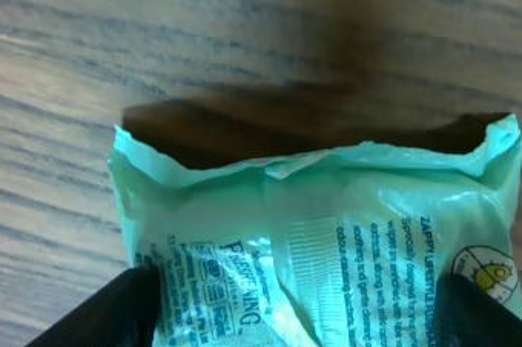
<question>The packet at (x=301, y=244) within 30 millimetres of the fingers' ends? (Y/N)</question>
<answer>Y</answer>
